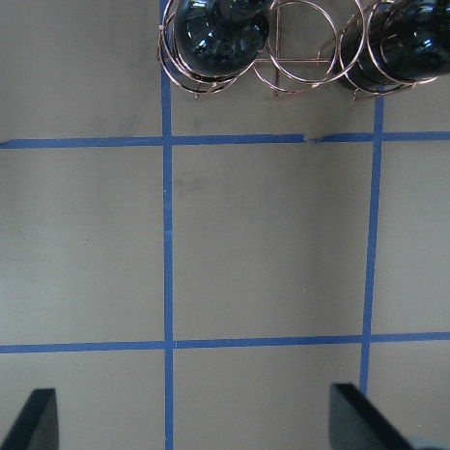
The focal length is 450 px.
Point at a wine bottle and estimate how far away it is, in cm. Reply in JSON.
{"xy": [219, 34], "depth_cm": 30.8}
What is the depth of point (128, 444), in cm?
55.6
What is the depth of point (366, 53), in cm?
38.8
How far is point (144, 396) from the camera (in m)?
0.546
